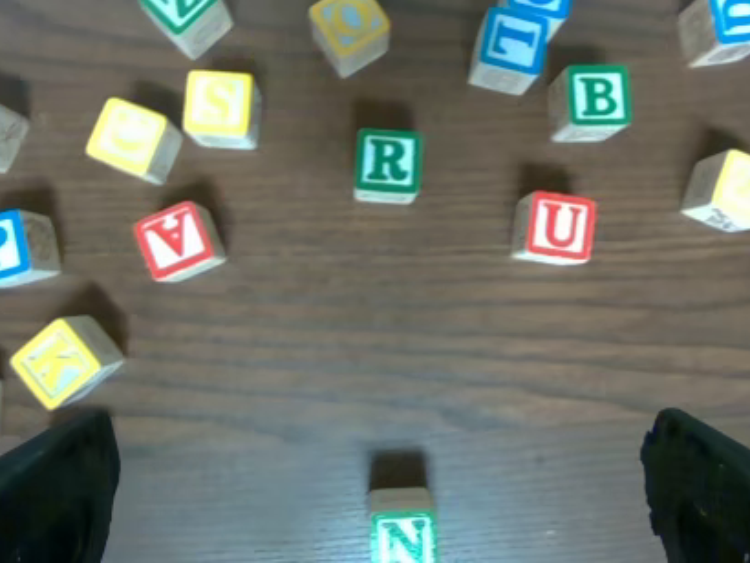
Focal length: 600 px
- Filling the blank in 'the yellow-edged cube at (348, 21) is to the ___ of the yellow-topped cube at (134, 143)', which word makes it false, left or right?
- Left
- Would lifting the yellow-topped cube at (134, 143) straight up in the picture leave it on the right side of the image?
- No
- Sweeping your gaze up the frame from its lower edge, which would you notice first, the yellow-edged cube at (348, 21) or the yellow-topped cube at (134, 143)?
- The yellow-topped cube
- If a laser pointer's dot moved from the green-topped cube at (593, 86) to the yellow-edged cube at (348, 21) on a screen displaying this picture, would it travel left or right?
- Left
- Tapping the green-topped cube at (593, 86) on its left edge sends it which way, toward the centre or away from the centre of the image?
- Away from the centre
